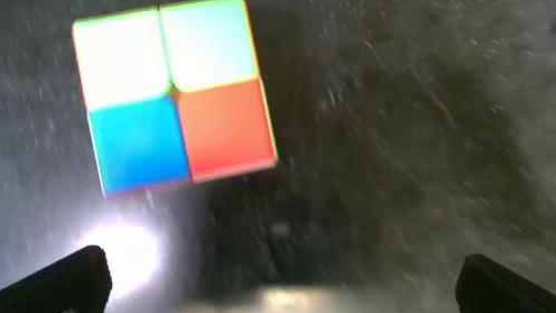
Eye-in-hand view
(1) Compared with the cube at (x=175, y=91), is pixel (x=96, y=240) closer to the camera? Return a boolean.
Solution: False
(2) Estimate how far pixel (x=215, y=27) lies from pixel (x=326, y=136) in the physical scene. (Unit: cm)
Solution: Close to 6.8cm.
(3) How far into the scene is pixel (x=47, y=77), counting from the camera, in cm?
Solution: Estimated at 14.7cm.
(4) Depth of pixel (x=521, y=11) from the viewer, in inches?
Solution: The camera is 6.2in from pixel (x=521, y=11).
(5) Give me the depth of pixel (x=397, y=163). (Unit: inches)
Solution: It's 6.0in away.
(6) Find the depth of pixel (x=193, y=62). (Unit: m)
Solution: Somewhere near 0.102m.
